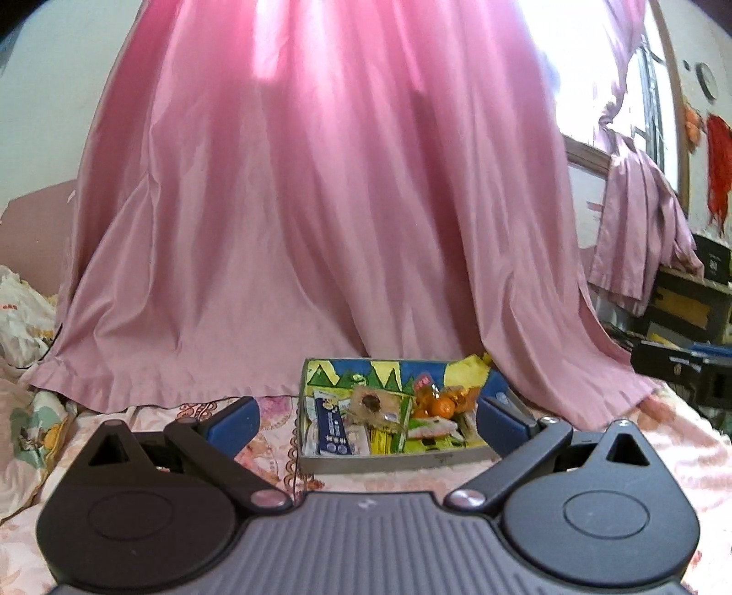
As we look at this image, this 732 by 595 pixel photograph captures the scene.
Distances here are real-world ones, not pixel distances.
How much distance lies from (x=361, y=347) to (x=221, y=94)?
1.835ft

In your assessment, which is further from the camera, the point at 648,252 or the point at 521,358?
the point at 648,252

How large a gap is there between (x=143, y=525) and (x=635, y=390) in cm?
69.1

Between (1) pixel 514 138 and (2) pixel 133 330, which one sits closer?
(2) pixel 133 330

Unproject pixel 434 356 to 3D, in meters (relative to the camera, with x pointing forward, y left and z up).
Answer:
(0.652, -0.127, -0.075)

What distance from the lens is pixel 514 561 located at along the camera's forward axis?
0.134ft

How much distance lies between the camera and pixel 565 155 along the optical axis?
525mm

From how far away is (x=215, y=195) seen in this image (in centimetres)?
54.9

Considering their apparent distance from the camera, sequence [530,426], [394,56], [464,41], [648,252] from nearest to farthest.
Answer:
[530,426] < [464,41] < [394,56] < [648,252]

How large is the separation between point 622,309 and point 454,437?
0.80 metres

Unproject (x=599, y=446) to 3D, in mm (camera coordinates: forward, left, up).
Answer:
(69, -60, -34)

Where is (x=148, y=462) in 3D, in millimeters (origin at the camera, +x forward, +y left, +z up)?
(63, 53, -35)

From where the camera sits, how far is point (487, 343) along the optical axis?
597 millimetres

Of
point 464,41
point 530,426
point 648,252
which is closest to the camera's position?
point 530,426

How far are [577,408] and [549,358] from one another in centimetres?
10.7

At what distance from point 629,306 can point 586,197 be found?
0.36 metres

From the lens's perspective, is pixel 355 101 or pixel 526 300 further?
pixel 526 300

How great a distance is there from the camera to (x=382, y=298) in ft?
1.94

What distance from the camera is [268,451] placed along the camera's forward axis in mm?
408

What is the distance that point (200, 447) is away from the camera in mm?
77

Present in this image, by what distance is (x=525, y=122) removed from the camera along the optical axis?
0.55m

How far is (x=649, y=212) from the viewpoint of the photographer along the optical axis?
26.83 inches

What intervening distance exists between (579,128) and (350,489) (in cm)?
106.8
